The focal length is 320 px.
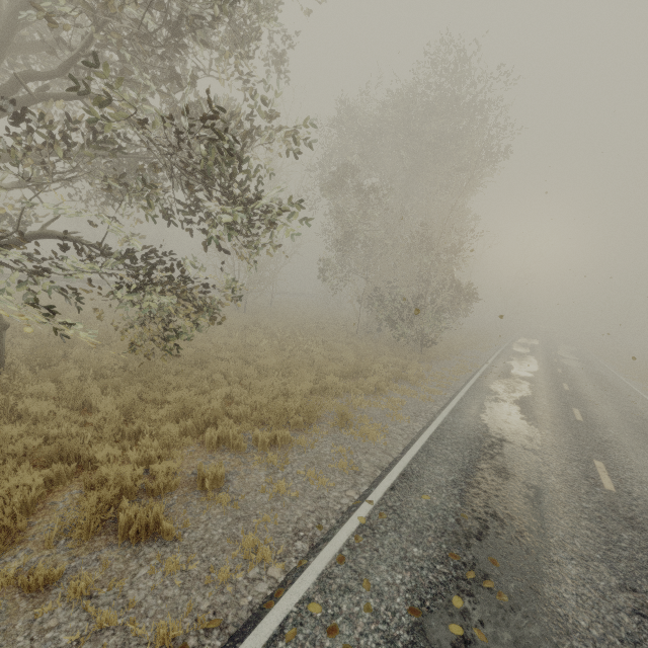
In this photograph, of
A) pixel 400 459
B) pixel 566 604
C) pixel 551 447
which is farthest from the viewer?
pixel 551 447

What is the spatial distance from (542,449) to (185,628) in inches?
330

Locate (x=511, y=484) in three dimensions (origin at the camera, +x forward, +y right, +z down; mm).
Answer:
(6293, 3648, 3117)

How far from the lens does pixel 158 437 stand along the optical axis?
6445 mm

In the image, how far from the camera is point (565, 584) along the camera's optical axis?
412cm

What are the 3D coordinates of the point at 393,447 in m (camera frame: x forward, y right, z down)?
(7.54, 1.61, 2.86)

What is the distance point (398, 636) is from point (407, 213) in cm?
1947

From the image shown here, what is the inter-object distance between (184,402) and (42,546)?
11.4 feet

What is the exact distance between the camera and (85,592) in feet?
11.1

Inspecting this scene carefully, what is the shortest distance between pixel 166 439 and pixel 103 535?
6.35ft

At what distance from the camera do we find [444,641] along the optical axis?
128 inches

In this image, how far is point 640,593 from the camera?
4141 millimetres

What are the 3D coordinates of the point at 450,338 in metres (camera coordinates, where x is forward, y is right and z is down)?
(24.73, 9.62, 1.12)

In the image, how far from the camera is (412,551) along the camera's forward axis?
436cm

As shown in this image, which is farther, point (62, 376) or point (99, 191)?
point (99, 191)

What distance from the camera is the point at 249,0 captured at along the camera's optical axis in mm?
5906

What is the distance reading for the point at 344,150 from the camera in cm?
2097

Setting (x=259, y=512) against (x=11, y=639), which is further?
(x=259, y=512)

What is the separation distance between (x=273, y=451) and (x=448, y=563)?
3.64 m

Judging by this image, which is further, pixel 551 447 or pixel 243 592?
pixel 551 447

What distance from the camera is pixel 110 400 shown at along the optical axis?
23.7 feet

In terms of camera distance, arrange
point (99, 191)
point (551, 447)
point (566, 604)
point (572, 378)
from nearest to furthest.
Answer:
1. point (566, 604)
2. point (551, 447)
3. point (99, 191)
4. point (572, 378)
